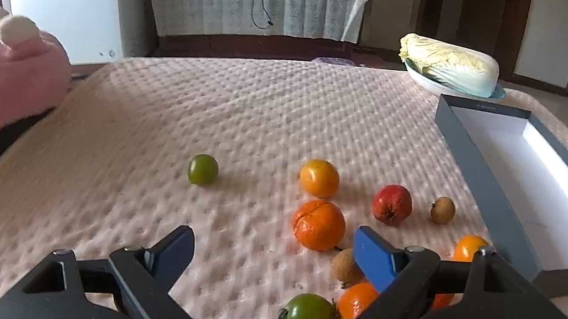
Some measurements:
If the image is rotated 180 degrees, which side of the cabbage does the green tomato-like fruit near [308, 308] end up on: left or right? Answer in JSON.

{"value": "right"}

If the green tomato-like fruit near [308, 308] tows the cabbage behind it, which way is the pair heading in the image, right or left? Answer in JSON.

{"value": "left"}

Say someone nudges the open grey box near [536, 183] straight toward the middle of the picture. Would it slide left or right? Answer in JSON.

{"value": "left"}

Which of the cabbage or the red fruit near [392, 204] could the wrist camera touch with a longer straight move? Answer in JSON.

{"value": "the cabbage"}

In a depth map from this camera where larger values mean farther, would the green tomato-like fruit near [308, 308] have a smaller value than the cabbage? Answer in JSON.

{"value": "yes"}

